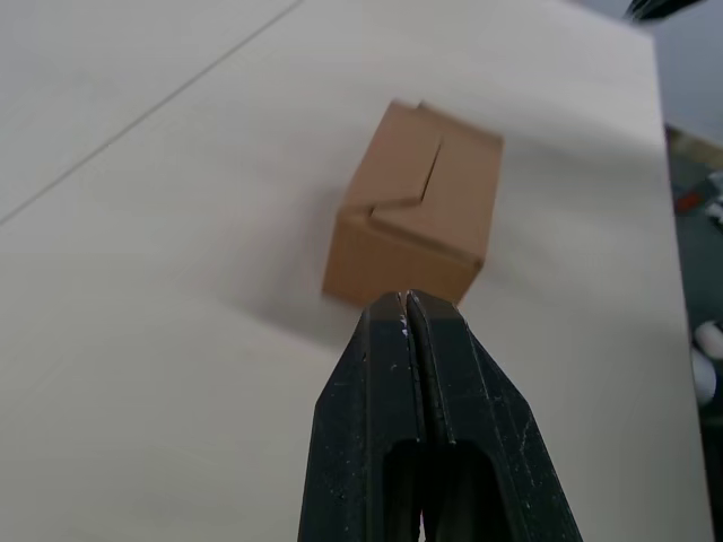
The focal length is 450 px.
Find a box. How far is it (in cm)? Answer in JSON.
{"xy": [415, 211], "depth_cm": 19.8}
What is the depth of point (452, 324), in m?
0.072
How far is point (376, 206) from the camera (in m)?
0.196
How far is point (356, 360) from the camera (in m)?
0.070
